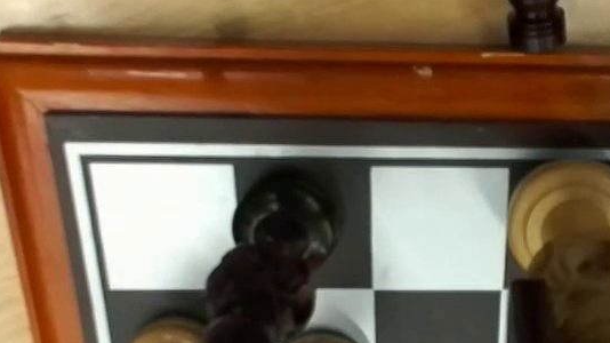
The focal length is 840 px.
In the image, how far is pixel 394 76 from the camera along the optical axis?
239 mm

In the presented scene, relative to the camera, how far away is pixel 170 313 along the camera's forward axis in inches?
10.57

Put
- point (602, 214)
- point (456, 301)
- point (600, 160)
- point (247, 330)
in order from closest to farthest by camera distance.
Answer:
point (247, 330) → point (602, 214) → point (600, 160) → point (456, 301)

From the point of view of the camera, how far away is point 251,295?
0.193 meters

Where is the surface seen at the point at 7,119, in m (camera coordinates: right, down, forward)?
(-0.083, -0.014, 0.263)

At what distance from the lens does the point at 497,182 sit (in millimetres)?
238

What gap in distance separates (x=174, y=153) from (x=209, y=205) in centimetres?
1.8

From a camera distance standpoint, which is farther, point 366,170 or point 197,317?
point 197,317

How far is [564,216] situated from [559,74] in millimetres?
43

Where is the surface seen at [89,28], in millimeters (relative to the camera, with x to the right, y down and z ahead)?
(-60, -40, 263)

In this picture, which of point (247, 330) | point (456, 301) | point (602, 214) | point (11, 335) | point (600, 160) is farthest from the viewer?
point (11, 335)

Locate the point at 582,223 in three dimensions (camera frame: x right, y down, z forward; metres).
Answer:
(0.071, 0.013, 0.207)

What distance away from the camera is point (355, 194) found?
0.247 metres

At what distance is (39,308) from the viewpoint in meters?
0.284

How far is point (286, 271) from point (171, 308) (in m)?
0.078

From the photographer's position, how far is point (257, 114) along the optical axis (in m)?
0.247

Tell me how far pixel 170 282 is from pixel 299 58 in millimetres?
79

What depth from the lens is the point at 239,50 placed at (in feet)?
0.804

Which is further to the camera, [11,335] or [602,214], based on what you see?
[11,335]

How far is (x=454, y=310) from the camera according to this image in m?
0.254

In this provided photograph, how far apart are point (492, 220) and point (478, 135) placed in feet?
0.086

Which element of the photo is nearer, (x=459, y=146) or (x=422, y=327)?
(x=459, y=146)
